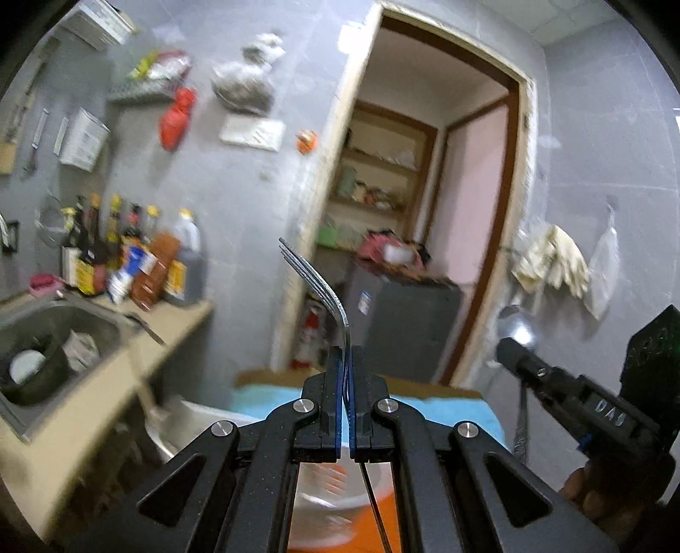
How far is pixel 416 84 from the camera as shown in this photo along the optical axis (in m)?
1.548

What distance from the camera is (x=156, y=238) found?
57.4cm

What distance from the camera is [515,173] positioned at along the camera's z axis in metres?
0.780

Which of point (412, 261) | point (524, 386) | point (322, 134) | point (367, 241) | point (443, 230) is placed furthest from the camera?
point (367, 241)

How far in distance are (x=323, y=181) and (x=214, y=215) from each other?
31.9 cm

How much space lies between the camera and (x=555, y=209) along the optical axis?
2.321 feet

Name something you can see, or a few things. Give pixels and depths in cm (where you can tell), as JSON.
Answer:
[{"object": "steel sink", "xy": [55, 315]}, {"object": "blue cloth", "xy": [451, 409], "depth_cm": 43.8}, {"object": "white bowl-like container", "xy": [323, 502]}, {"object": "metal spoon", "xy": [517, 328], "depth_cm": 16.7}, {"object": "grey fridge", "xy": [404, 323], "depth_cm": 121.1}, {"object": "metal fork", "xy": [323, 289]}]

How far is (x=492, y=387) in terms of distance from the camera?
88.4cm

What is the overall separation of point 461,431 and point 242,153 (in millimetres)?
756

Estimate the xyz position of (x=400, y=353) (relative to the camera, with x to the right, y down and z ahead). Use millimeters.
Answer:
(294, 329, 1252)

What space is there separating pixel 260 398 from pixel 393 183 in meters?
2.024

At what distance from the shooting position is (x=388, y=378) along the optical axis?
53.5 centimetres

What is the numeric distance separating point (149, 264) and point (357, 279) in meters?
1.039

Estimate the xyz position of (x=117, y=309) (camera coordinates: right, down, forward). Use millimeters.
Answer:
(-548, 56, 463)

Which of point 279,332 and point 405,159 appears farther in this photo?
point 405,159

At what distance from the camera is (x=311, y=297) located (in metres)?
1.964

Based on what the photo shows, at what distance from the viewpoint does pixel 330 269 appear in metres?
2.041

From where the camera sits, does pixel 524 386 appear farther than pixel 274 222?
No
